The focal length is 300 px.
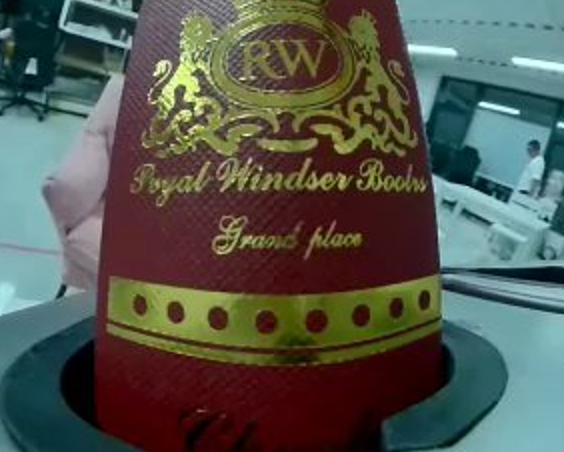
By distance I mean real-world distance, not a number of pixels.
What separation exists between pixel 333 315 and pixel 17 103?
3.68 metres

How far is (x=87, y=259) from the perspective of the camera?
776 millimetres

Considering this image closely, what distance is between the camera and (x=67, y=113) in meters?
2.88

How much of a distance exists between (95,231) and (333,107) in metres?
0.93

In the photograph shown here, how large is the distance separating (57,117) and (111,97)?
258.7 cm

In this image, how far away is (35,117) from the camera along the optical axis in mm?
2421

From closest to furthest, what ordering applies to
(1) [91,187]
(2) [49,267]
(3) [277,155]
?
1. (3) [277,155]
2. (1) [91,187]
3. (2) [49,267]

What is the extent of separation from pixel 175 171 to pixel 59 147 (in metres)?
2.94

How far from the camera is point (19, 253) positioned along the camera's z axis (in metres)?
1.14

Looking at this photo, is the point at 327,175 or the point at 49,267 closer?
the point at 327,175

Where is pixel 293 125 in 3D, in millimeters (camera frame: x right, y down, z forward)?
(2, -16, 47)

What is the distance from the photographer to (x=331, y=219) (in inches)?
1.94

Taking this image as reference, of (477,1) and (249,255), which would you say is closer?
(249,255)

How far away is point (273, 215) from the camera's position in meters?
0.05

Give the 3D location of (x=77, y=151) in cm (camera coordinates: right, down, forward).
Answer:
(-68.6, -21.6, 86.0)

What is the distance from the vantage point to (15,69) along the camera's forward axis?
6.434 ft

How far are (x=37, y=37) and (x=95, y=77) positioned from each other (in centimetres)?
110.8

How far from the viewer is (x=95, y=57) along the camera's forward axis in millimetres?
2883

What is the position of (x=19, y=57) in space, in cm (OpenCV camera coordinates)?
(-248.4, -141.8, 190.7)

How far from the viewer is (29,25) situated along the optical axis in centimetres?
175.4

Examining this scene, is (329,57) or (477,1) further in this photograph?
(477,1)

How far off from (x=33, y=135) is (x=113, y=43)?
1.65 meters

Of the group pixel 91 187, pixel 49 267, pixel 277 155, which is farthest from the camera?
pixel 49 267
